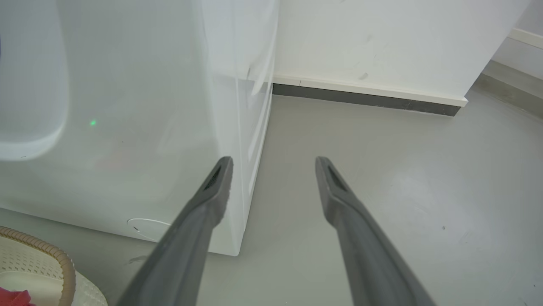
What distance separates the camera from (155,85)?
13.1cm

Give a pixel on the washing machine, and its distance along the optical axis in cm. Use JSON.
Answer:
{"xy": [127, 106], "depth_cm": 14.7}

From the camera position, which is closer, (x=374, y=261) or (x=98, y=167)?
(x=374, y=261)

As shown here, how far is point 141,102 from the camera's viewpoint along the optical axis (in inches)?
5.60

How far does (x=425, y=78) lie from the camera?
67.5 centimetres

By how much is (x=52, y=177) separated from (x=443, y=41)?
0.924 metres

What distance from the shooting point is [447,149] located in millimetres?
638

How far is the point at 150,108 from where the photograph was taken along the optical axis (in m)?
0.145

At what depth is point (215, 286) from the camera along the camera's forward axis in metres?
0.358

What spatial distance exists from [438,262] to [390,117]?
0.483 metres

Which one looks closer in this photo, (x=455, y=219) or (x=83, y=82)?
(x=83, y=82)

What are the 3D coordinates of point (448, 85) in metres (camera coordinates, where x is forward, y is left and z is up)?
(0.679, -0.599, 0.217)

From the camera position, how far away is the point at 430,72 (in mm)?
658

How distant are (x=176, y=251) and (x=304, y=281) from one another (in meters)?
0.379

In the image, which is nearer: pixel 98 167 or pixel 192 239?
pixel 192 239

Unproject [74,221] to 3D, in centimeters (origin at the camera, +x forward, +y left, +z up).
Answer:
(37.0, 36.0, -13.0)

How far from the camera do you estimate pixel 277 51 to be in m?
0.681

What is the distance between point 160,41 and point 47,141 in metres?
0.198
